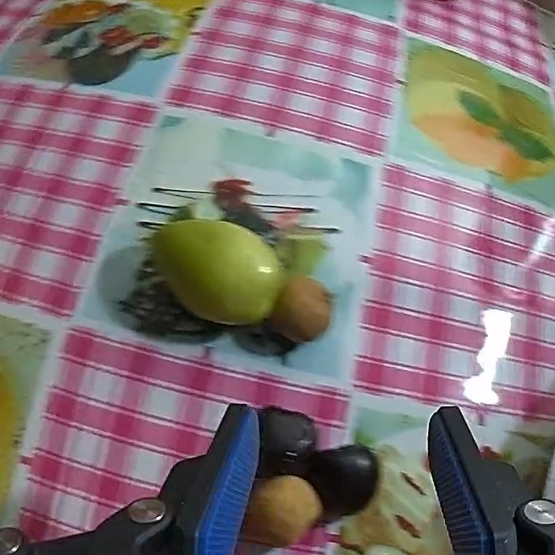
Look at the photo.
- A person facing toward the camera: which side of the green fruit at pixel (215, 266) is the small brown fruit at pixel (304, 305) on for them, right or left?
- left
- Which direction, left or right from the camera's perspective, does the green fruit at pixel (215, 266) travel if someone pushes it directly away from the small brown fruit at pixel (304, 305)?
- left
